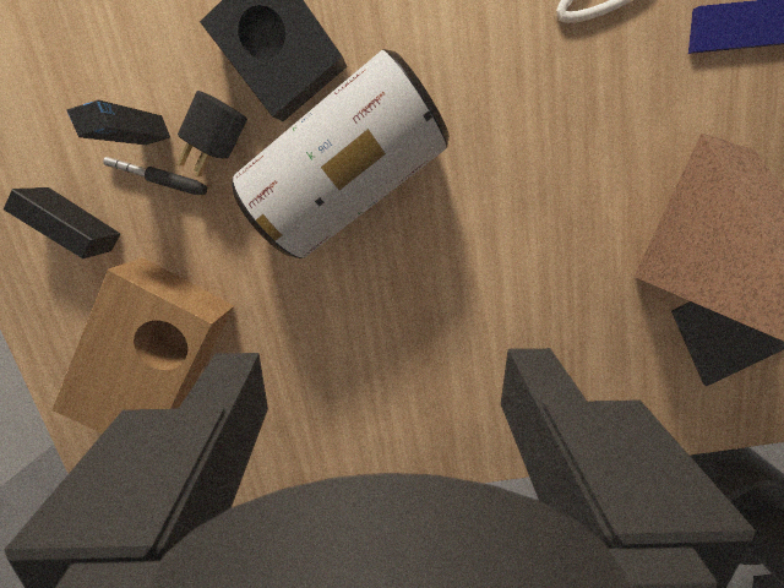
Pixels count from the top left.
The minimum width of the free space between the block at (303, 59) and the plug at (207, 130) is 17 millimeters.
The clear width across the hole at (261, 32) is 28 millimeters.
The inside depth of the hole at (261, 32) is 10 millimeters.
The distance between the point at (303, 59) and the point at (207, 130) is 72 millimeters.
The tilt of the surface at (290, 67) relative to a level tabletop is 0°.
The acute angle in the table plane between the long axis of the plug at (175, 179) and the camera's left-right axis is 16°.
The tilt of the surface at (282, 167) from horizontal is 26°.
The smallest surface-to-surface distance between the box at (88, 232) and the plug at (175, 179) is 39 millimeters.
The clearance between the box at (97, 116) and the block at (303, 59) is 63 millimeters.
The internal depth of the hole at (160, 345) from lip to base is 33 millimeters.
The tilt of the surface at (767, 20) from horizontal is 0°.
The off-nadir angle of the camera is 16°.
